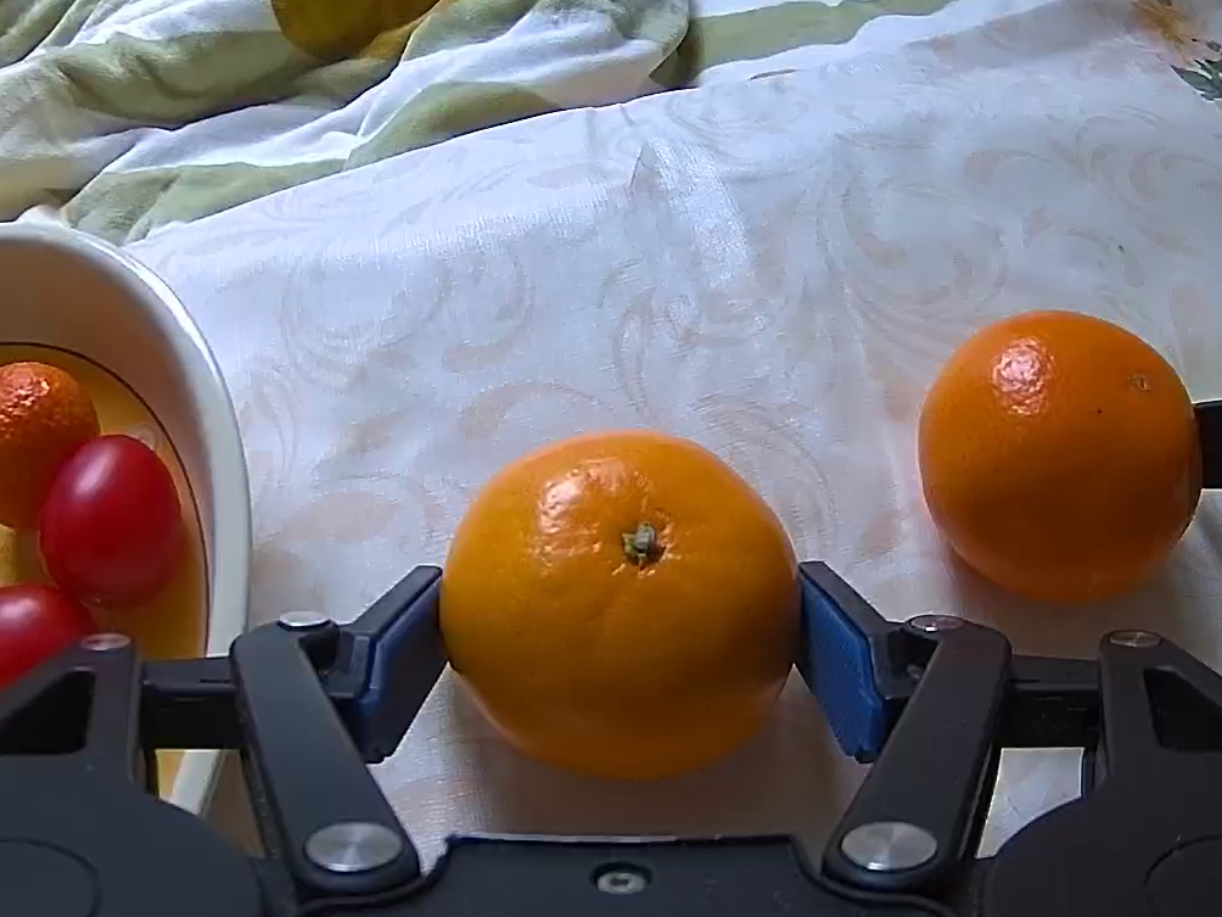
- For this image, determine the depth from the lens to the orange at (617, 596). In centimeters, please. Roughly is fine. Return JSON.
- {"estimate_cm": 12}
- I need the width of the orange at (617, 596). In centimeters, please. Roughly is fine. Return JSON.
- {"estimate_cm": 5}
